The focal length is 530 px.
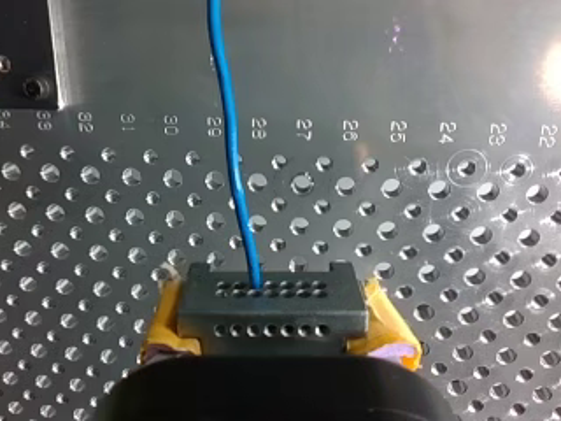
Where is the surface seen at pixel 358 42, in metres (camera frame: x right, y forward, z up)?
(0.032, 0.219, 0.068)

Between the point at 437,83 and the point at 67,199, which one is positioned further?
the point at 67,199

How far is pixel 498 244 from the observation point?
0.239 metres

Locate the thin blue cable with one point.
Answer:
(232, 158)

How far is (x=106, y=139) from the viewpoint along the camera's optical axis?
242mm

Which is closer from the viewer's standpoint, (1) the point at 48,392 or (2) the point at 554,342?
(2) the point at 554,342

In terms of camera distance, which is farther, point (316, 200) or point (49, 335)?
point (49, 335)

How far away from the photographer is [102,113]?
9.39 inches

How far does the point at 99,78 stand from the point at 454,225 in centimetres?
17.1

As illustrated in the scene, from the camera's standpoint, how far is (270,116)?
9.12 inches

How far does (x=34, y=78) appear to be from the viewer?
232 mm

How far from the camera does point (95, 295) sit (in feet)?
0.881

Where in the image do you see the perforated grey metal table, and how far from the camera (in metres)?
[502,218], 0.235 metres

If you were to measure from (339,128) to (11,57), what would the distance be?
14.7 cm

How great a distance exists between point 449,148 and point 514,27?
0.169ft

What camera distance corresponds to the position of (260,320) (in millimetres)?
112

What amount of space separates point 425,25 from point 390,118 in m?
0.038

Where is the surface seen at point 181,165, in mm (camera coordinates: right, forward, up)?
(-46, 243, 21)

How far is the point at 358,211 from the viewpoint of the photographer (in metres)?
0.241
